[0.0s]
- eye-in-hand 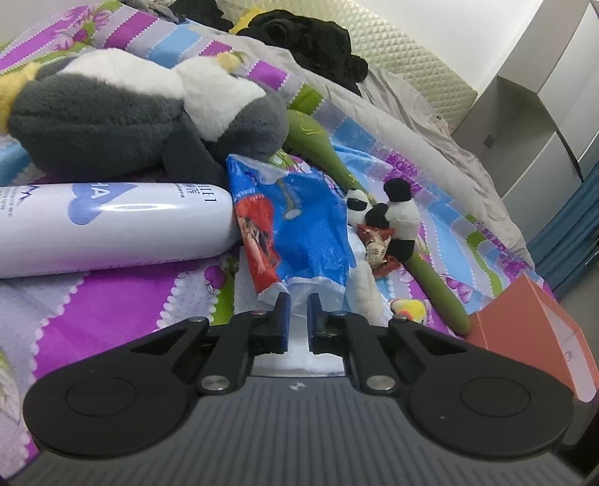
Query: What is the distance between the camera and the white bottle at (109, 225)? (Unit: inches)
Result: ~5.7 inches
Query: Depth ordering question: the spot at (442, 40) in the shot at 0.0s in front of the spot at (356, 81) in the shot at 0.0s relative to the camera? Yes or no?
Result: no
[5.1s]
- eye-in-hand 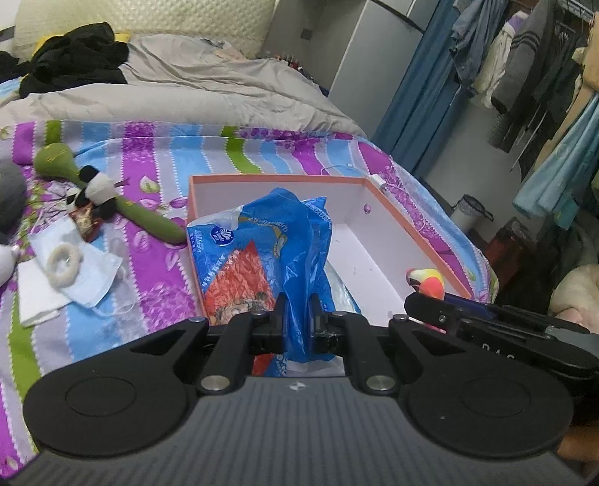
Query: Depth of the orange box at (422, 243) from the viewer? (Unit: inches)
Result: ~17.0 inches
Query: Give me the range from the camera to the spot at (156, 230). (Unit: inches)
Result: ~16.6 inches
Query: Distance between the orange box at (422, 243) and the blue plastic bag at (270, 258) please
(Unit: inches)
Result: ~13.7 inches
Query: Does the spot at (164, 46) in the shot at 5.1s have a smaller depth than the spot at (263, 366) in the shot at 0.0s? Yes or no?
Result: no
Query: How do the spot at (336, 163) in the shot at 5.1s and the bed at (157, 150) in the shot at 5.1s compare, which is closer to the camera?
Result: the bed at (157, 150) in the shot at 5.1s
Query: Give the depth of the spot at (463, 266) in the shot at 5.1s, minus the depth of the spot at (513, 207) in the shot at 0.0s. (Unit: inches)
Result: -40.7 inches
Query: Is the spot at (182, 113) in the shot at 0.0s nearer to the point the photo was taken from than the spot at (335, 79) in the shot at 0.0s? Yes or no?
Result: yes
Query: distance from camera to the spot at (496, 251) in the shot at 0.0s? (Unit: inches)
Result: ~23.4 inches
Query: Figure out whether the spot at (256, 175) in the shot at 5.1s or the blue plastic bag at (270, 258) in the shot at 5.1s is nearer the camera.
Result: the blue plastic bag at (270, 258) in the shot at 5.1s
